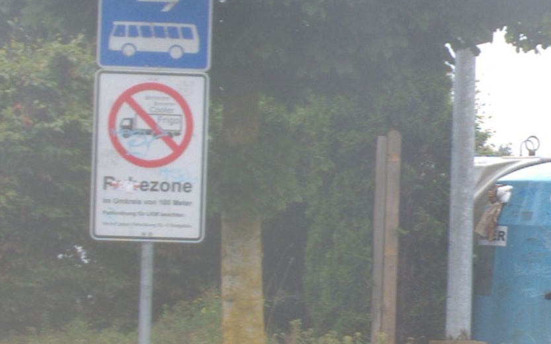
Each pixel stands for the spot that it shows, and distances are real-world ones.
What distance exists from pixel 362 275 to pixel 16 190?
2.59 m

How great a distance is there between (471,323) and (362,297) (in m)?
0.84

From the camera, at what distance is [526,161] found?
18015mm

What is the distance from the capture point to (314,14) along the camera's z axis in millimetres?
12258

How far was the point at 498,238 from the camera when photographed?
16733 mm

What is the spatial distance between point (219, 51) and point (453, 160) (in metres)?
5.18

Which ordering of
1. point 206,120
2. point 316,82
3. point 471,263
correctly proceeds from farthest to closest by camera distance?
point 471,263
point 316,82
point 206,120

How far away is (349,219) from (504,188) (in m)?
1.59

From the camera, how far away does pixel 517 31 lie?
13594mm

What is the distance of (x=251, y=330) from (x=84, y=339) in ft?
10.0

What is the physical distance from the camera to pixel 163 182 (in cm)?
1201

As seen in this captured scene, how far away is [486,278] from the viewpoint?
16.3 metres

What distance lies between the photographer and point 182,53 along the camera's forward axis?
1204 centimetres

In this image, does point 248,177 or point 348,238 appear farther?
point 348,238

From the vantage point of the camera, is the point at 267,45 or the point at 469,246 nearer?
the point at 267,45

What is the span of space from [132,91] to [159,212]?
0.65 metres

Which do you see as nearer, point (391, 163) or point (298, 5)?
point (298, 5)

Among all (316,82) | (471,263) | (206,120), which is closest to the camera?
(206,120)

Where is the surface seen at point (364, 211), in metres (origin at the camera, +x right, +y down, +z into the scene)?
(0.66, 0.29, 16.69)

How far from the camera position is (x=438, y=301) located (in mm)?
16883

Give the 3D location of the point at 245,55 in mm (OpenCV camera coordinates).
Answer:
(-160, -624, 12174)

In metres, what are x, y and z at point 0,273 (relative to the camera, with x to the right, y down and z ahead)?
(-1.95, 0.71, 16.20)

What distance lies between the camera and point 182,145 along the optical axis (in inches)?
473
